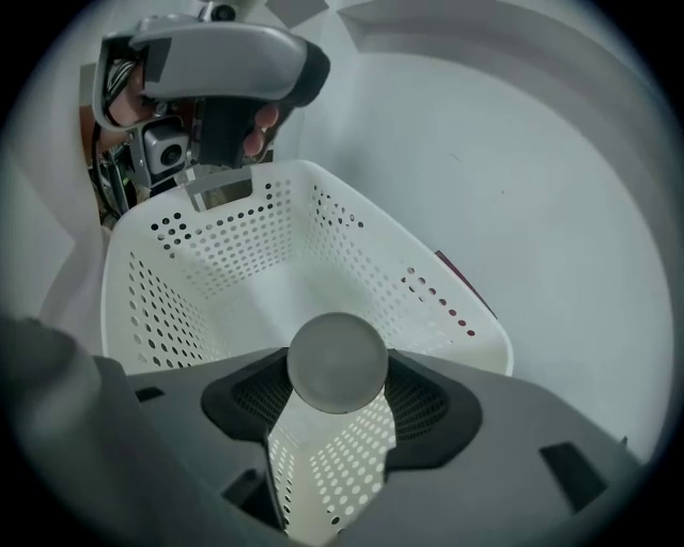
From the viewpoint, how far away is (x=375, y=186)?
25.83 inches

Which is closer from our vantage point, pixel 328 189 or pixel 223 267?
pixel 328 189

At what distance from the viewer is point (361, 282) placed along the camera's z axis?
235mm

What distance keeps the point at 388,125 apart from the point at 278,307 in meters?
0.719

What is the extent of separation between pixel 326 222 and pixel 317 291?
14.1 cm

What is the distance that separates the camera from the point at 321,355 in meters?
0.071

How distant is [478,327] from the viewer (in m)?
0.131

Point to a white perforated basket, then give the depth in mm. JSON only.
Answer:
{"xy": [224, 251], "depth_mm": 212}

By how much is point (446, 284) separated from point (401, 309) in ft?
0.235

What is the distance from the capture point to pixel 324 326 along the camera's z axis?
0.250ft

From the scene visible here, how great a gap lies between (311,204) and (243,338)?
251mm

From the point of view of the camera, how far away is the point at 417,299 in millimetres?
175

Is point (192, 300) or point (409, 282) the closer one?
point (409, 282)

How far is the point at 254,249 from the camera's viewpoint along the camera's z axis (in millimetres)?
253

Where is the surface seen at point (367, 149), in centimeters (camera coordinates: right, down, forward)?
(11.3, -54.1, 59.9)

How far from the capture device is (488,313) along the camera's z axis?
0.121 metres

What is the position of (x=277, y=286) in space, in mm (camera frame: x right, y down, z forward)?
(-124, 27, 302)

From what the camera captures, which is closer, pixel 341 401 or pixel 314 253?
pixel 341 401

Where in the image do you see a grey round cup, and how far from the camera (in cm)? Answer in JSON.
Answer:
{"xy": [337, 361], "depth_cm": 7.0}
